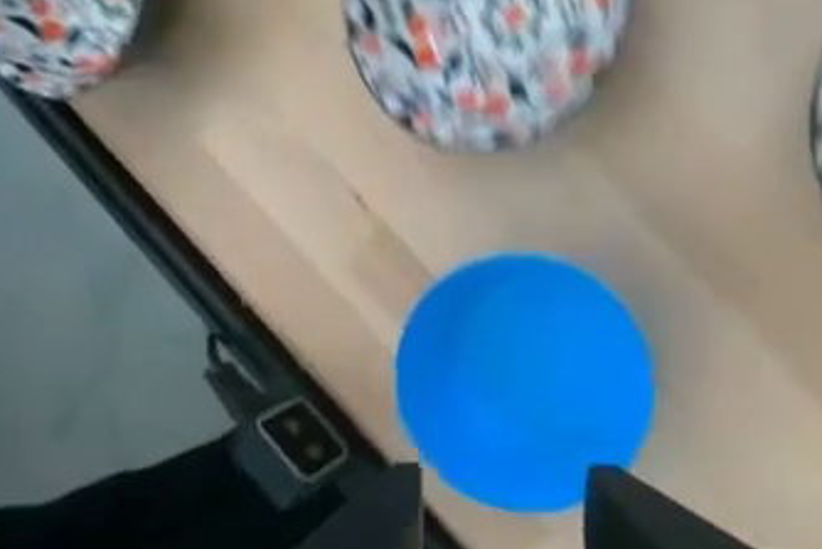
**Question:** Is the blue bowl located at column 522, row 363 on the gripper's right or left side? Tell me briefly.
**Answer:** The blue bowl located at column 522, row 363? right.

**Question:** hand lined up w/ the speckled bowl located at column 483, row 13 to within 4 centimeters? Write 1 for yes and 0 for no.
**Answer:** 0

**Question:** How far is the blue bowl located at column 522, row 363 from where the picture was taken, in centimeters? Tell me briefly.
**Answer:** Estimated at 40.1 centimeters.

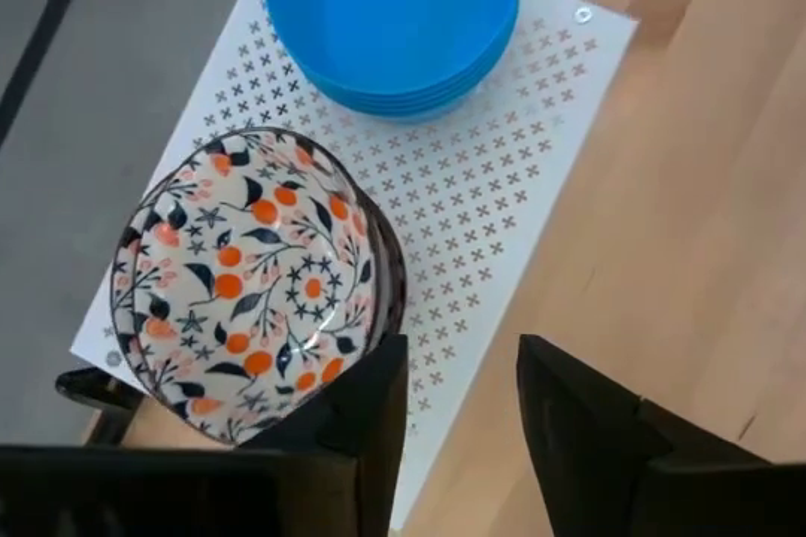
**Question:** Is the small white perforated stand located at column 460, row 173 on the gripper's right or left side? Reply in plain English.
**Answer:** The small white perforated stand located at column 460, row 173? right.

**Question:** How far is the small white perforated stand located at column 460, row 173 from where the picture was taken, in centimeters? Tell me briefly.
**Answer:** Estimated at 27.7 centimeters.

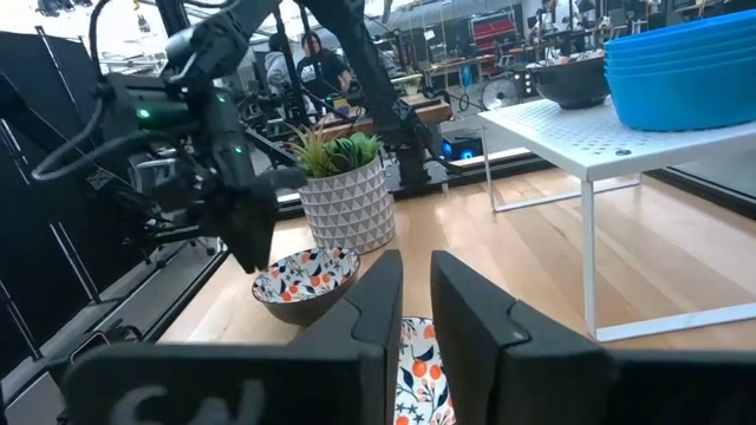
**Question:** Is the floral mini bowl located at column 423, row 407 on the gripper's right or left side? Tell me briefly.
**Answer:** The floral mini bowl located at column 423, row 407? right.

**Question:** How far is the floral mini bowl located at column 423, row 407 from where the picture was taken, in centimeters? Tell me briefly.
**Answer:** Estimated at 28.4 centimeters.

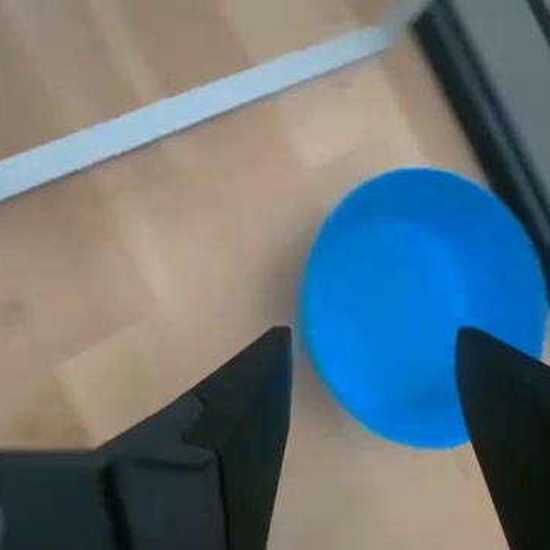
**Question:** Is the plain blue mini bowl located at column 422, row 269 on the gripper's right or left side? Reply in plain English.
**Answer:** The plain blue mini bowl located at column 422, row 269? right.

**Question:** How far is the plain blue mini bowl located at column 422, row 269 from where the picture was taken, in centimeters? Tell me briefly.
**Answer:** Estimated at 26.5 centimeters.

